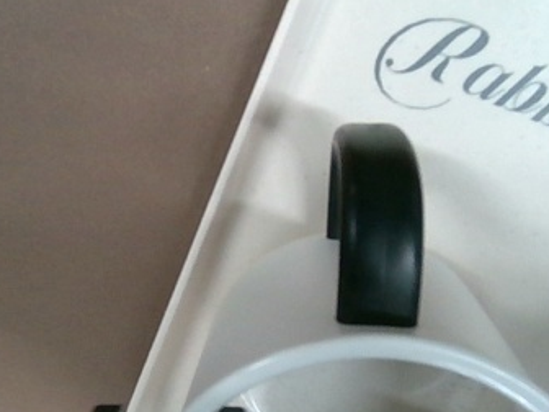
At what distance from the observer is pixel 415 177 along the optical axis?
0.129 m

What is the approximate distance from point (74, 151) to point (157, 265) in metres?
0.046

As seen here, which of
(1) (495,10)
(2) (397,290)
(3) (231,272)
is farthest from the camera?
(3) (231,272)

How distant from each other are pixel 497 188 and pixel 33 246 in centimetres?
14.8

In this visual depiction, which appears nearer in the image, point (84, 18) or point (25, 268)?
point (84, 18)

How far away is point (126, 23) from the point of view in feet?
0.617

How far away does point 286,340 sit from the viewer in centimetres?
12.2

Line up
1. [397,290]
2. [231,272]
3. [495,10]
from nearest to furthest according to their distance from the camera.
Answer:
1. [397,290]
2. [495,10]
3. [231,272]

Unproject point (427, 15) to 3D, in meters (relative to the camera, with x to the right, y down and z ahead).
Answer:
(0.042, -0.052, 0.181)

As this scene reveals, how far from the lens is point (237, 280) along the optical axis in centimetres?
20.0

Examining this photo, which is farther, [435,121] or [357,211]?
[435,121]

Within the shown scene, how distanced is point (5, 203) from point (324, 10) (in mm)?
119

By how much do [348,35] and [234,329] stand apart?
3.53 inches

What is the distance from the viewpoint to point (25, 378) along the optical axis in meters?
0.220

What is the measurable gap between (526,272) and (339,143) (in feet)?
0.295

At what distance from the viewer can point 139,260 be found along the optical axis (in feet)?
0.678

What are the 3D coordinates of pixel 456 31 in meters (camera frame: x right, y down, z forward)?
(0.050, -0.048, 0.182)

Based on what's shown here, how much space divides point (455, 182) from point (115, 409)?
4.57 inches

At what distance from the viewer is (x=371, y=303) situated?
0.124 m

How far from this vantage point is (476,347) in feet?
0.414

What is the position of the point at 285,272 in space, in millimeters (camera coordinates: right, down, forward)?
(3, 18, 173)

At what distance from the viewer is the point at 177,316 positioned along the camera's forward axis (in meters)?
0.198

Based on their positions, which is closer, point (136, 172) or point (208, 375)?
point (208, 375)
